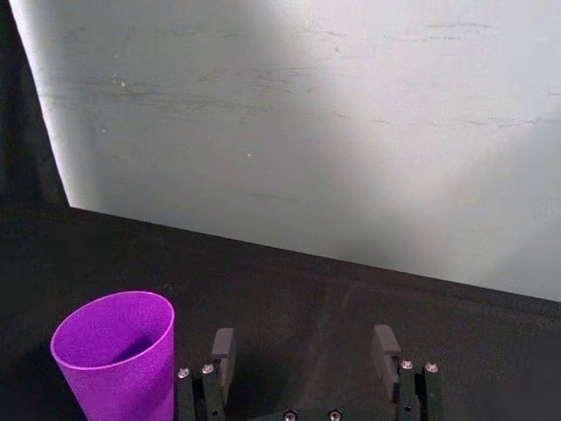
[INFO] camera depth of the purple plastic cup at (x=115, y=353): 22.6 cm
